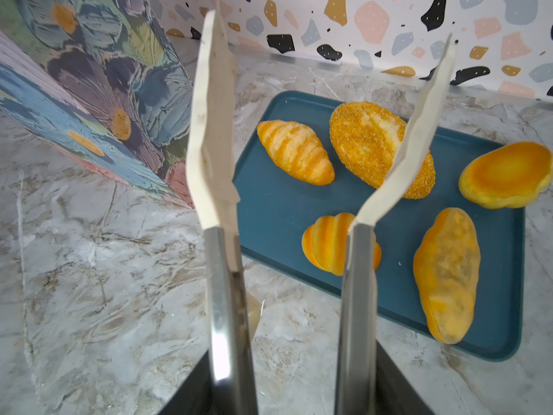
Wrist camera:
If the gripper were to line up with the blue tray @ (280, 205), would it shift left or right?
The answer is left.
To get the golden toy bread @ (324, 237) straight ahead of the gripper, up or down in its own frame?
Go down.
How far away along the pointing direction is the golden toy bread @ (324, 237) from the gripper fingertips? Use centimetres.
15.8 cm along the approach axis.
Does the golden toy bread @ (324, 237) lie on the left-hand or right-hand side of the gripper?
My answer: right.
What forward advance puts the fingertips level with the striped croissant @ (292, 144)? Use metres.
0.246 m forward.
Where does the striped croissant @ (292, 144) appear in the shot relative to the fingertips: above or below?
The striped croissant @ (292, 144) appears above the fingertips in the shot.
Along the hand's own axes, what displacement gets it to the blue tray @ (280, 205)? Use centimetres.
You'd move 1.6 cm left, 5.8 cm down and 22.9 cm forward.
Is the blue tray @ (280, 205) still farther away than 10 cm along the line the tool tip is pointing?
yep
